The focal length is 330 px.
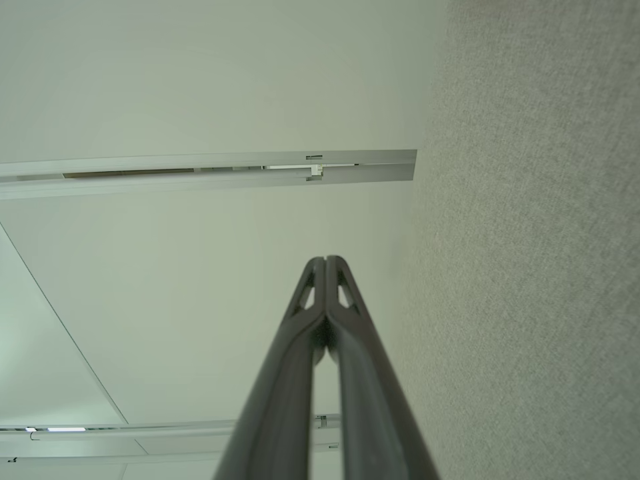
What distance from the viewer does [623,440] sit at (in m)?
0.14

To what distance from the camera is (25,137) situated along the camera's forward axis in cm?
65.5

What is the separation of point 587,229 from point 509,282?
6.6 cm

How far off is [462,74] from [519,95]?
8.5cm

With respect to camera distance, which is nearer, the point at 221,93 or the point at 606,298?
the point at 606,298

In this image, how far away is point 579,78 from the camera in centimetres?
15.3

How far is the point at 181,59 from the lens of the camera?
59.2 cm

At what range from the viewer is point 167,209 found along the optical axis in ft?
2.52

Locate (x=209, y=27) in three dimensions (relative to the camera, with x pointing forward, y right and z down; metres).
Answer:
(0.566, -0.194, -0.374)

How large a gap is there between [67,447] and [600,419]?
1893 millimetres

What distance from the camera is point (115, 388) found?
1148mm

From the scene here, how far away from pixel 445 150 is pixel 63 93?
719 mm

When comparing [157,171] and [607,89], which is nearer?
[607,89]

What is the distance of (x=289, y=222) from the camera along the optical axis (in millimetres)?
806

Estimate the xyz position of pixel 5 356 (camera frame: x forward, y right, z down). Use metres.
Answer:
(1.031, -1.039, 0.386)

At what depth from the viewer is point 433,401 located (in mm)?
342

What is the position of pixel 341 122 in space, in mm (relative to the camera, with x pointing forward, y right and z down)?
(671, 43, -240)

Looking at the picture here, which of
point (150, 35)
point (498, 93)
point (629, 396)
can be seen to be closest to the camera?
point (629, 396)

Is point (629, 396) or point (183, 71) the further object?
point (183, 71)

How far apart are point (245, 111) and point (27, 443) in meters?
1.72

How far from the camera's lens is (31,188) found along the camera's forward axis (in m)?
0.71

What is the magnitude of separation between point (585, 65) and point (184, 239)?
2.678 ft

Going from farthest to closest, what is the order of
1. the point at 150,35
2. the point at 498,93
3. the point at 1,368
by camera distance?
the point at 1,368 → the point at 150,35 → the point at 498,93
